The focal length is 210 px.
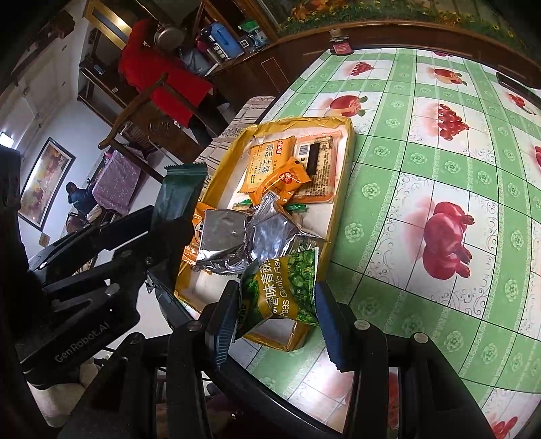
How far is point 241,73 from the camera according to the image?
114.9cm

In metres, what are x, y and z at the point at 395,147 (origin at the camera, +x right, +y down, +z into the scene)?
(0.161, -0.115, 0.231)

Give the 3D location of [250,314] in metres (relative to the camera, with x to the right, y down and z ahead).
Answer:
(-0.014, 0.046, 0.109)

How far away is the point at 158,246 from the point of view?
0.10 metres

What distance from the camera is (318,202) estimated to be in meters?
0.24

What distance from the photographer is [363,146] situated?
256mm

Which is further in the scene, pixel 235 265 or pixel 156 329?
pixel 156 329

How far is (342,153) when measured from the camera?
0.25 meters

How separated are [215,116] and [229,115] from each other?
0.36 meters

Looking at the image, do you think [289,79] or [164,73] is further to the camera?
[289,79]

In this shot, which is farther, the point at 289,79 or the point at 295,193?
the point at 289,79

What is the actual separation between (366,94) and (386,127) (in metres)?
0.11

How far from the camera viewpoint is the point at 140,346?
0.06m

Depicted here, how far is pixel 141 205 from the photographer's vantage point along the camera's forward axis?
2553 millimetres

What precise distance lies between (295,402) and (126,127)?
4.83m

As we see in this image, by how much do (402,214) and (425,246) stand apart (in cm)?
4.4

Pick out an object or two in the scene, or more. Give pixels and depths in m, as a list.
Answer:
- green garlic-pea packet (284, 290): 0.113 m

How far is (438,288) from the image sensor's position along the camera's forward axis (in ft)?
0.48
